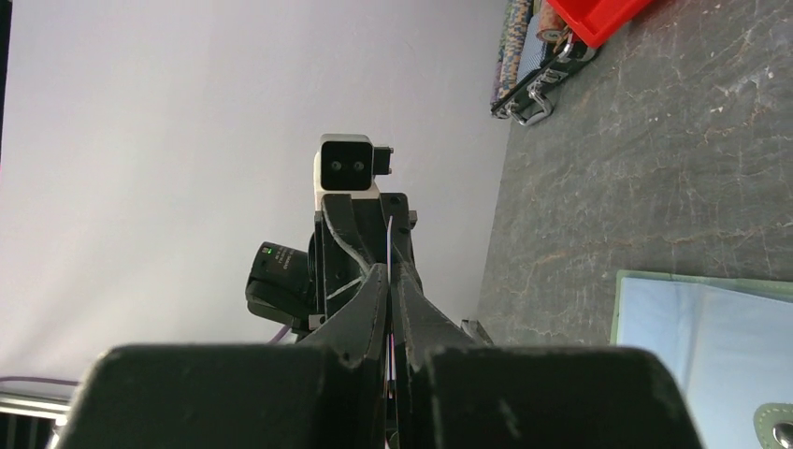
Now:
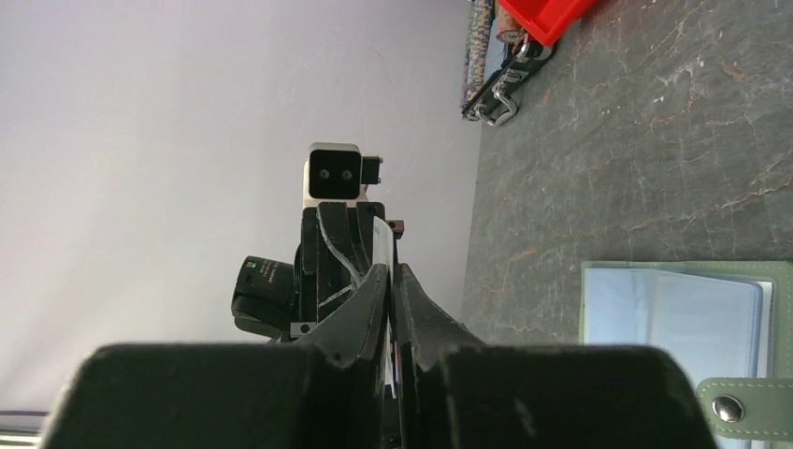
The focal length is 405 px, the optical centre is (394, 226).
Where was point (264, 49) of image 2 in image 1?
[295, 34]
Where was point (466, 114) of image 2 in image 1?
[495, 112]
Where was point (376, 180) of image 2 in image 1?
moved
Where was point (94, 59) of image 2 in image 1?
[127, 37]
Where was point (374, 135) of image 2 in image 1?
[399, 128]
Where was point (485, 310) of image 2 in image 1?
[504, 310]
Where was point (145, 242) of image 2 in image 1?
[167, 222]
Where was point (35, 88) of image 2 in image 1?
[68, 63]
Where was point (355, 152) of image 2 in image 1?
moved
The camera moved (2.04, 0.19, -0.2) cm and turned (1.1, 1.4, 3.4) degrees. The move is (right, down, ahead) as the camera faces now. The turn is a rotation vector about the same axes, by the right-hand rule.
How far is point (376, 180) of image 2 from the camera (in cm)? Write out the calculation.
Match in image 1: it moved, so can't triangulate
Depth ≈ 33.1 cm
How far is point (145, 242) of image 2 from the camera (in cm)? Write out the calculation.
Match in image 1: (167, 222)
Lens distortion: small
Corrected for the turn = (167, 222) rotated by (-1.1, -1.4, -3.4) degrees = (154, 244)
Shift in x = 154 - 145 = 9 px, too small to triangulate
Depth ≈ 74.3 cm
